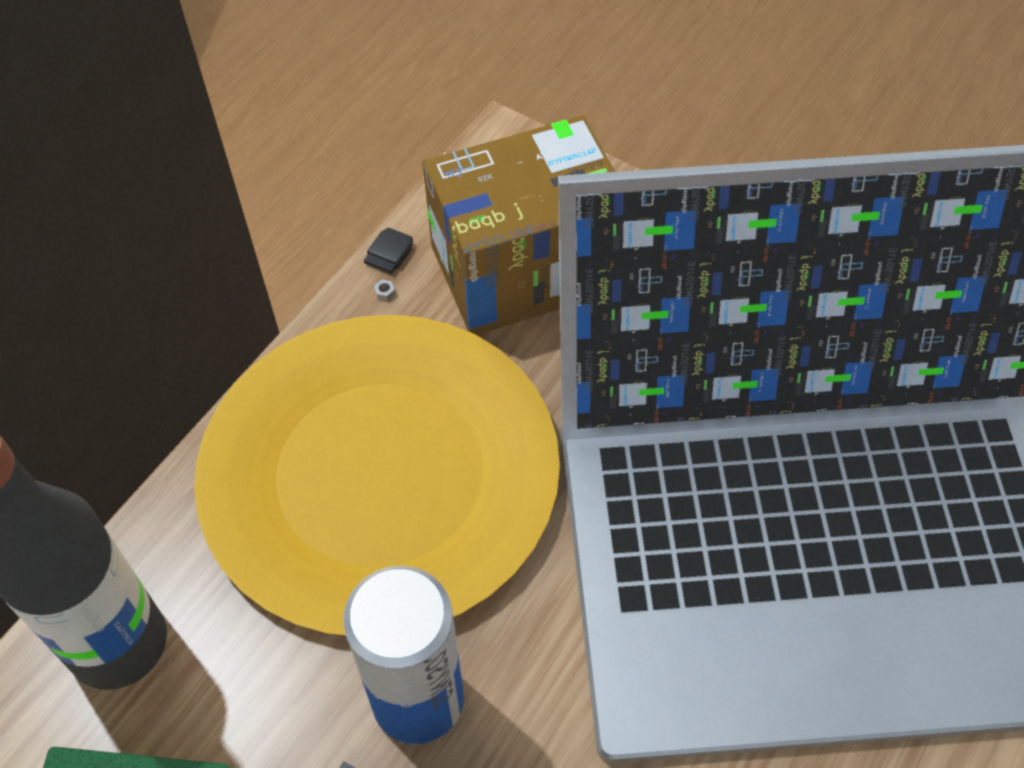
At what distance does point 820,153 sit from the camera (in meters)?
2.100

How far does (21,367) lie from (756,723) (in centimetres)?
82.0

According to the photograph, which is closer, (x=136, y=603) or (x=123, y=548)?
(x=136, y=603)

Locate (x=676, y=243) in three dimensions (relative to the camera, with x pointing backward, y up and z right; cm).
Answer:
(-69.8, 8.0, 9.3)

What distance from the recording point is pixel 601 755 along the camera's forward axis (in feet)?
2.244

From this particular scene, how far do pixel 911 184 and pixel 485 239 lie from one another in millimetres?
256

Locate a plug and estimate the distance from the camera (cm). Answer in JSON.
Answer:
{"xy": [389, 250], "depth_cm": 87.7}

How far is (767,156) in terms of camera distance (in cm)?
209.8

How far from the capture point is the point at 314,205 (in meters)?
2.052

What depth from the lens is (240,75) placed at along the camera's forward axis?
7.278ft

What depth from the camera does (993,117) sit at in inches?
84.24

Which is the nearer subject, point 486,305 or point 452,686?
point 452,686

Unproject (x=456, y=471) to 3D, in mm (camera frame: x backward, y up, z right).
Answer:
(-785, -56, -35)

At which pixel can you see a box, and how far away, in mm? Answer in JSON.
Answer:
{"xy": [506, 219], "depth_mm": 783}

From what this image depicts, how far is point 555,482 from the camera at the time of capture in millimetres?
768

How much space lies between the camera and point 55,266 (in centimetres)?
116.7

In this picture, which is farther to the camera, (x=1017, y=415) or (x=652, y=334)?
(x=1017, y=415)

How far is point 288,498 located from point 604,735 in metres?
0.246

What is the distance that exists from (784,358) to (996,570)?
17.8 centimetres
